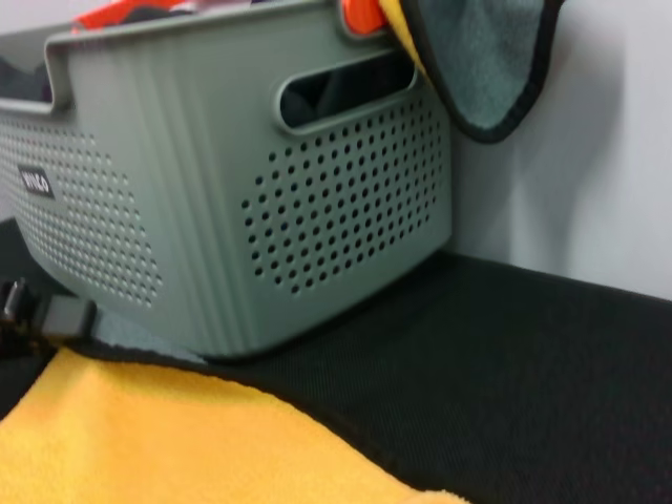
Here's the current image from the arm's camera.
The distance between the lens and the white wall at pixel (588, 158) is 41 cm.
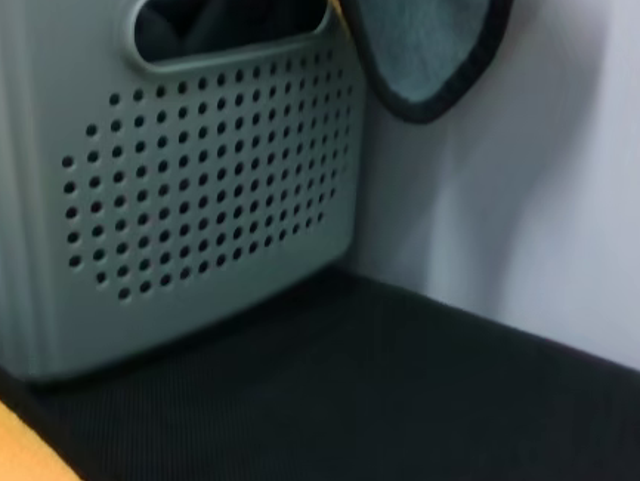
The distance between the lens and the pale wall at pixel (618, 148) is 41 cm.
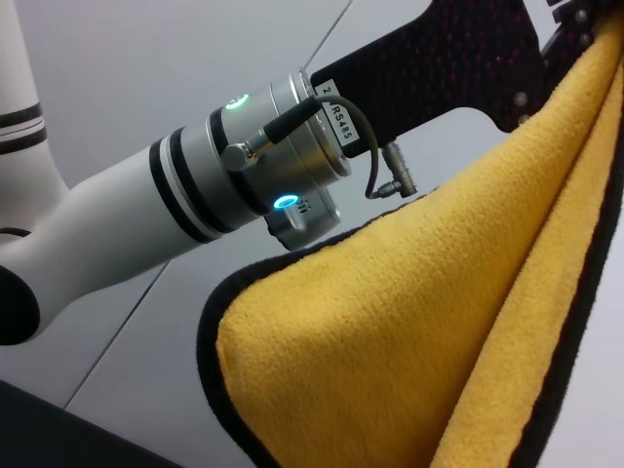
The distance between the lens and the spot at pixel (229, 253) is 64 cm.
